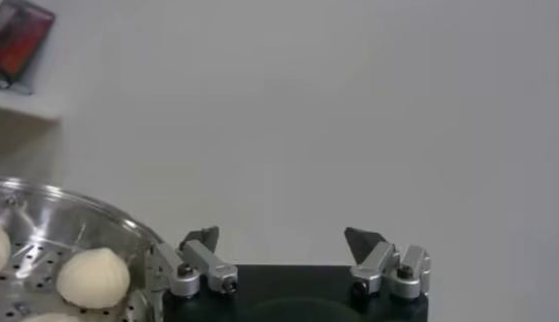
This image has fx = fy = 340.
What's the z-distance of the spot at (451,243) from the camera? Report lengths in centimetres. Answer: 43.9
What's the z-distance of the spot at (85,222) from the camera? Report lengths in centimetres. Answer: 43.6
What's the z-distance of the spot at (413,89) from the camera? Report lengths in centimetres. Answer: 47.6
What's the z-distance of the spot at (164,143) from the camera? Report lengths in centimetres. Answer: 68.6
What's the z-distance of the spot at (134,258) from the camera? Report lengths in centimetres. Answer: 42.9
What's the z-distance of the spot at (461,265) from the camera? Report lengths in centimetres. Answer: 43.6
